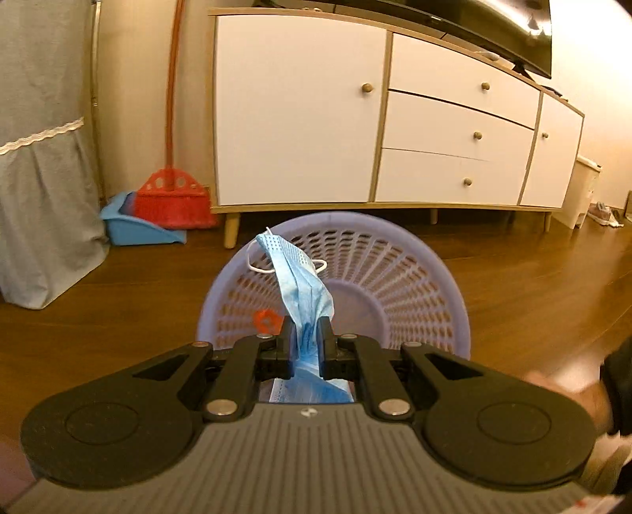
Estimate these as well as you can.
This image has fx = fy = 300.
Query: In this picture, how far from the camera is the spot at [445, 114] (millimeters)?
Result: roughly 630 mm
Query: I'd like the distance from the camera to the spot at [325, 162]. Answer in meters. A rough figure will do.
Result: roughly 0.65 m
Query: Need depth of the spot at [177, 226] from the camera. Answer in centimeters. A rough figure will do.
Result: roughly 78 cm
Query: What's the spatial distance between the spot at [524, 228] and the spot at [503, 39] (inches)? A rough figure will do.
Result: roughly 30 in
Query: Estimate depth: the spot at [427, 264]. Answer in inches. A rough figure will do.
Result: roughly 9 in
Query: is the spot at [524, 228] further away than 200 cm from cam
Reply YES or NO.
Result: NO
